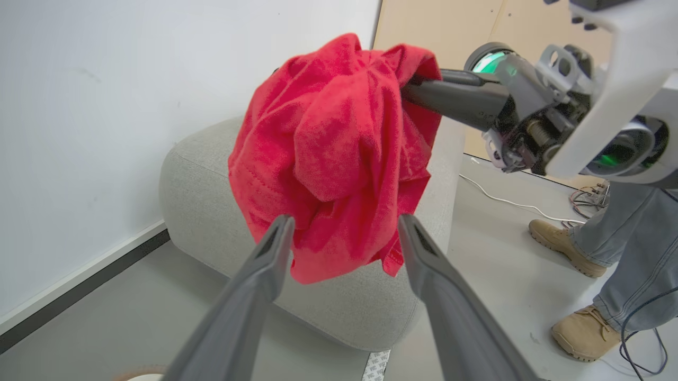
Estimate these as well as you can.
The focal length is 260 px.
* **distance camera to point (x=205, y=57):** 612mm
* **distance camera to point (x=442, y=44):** 1359mm
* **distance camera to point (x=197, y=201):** 470mm
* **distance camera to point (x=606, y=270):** 851mm
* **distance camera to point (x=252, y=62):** 753mm
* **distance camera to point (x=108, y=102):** 467mm
